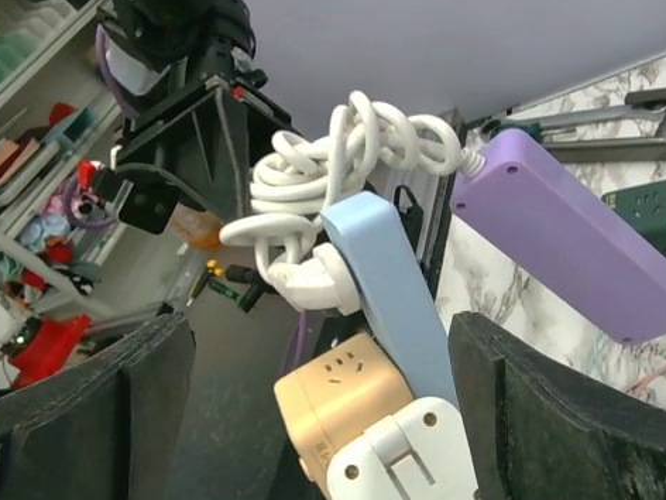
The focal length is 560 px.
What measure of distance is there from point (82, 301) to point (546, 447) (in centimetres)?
230.7

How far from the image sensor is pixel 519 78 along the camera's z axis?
28.96 inches

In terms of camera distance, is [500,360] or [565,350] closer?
[500,360]

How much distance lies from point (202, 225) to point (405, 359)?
2.616 ft

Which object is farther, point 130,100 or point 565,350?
point 565,350

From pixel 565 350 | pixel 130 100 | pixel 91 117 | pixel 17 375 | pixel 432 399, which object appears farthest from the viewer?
pixel 91 117

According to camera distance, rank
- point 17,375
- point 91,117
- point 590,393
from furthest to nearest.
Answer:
point 91,117, point 17,375, point 590,393

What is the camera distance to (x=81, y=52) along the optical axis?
2460 mm

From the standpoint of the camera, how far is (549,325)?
478 millimetres

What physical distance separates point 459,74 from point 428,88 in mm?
51

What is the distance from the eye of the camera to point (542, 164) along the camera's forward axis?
0.299 meters

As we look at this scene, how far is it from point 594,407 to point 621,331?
35.6 centimetres

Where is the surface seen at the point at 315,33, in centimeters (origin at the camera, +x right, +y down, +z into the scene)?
(-2.5, -30.8, 78.2)

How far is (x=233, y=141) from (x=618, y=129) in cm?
44.7

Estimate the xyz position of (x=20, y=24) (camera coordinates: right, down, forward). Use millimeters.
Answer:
(-1271, -916, 2250)

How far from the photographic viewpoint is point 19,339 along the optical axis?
3.713 feet

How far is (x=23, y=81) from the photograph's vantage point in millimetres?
2166

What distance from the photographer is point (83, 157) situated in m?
2.326

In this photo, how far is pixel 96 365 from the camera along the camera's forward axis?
0.099 metres

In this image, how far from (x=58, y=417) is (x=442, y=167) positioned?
0.237m

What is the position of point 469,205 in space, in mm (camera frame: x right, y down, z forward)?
(78, -26, 316)

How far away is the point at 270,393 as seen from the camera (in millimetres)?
663

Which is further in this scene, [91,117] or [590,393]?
[91,117]
